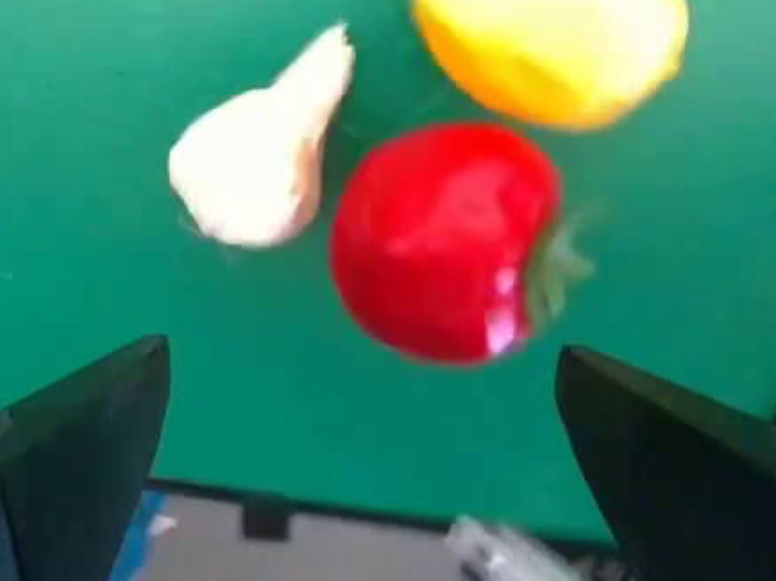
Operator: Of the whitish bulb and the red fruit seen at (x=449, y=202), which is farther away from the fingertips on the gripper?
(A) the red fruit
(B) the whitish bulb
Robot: B
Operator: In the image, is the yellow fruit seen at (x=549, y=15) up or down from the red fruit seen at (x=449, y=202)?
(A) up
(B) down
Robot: A
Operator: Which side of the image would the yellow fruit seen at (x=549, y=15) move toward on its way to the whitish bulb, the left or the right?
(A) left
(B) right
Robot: A
